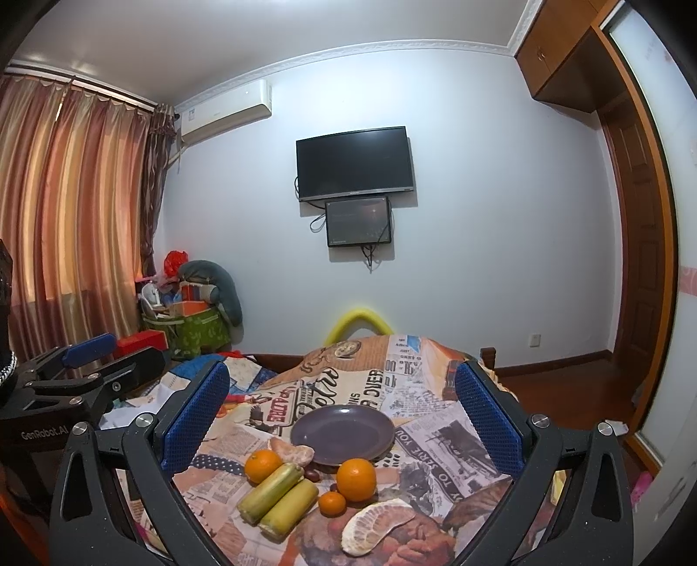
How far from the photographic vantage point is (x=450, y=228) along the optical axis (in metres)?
1.555

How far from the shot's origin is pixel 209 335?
168.9 cm

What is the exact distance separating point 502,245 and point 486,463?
4.973ft

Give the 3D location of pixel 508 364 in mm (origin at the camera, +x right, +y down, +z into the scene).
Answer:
(1190, 539, 1598)

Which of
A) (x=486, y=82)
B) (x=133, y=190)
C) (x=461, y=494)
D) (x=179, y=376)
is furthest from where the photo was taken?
(x=133, y=190)

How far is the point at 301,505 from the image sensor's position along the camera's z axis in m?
0.270

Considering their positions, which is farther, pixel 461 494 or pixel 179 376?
pixel 179 376

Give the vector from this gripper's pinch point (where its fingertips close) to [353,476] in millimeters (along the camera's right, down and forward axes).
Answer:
(15, 211, 165)

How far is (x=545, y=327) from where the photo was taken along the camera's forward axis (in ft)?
4.920

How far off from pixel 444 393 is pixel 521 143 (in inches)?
69.68

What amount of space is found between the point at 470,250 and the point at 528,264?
444 millimetres

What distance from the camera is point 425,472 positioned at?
0.335 m

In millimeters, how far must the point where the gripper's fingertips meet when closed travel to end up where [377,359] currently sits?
708

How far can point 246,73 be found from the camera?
1619 millimetres

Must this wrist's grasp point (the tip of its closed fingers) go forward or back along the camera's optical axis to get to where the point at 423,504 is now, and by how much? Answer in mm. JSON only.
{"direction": "forward", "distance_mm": 140}

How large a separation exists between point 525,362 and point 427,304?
0.900 metres

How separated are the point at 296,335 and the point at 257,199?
1003 mm

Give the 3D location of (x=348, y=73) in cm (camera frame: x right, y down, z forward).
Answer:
(5.5, -157.7, 150.7)

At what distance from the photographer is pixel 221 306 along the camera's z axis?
179.7cm

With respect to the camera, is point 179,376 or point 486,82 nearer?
point 179,376

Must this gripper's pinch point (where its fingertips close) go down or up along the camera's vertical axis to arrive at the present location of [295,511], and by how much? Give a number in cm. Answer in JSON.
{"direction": "down", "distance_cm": 25.3}

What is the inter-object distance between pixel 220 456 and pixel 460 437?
441 mm

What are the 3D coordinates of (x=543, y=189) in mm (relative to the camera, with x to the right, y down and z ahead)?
(1380, -681, 1363)

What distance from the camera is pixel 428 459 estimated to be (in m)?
0.365

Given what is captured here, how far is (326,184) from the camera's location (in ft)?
5.244

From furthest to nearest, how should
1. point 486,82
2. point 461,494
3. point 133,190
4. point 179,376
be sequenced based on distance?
point 133,190 > point 486,82 > point 179,376 > point 461,494
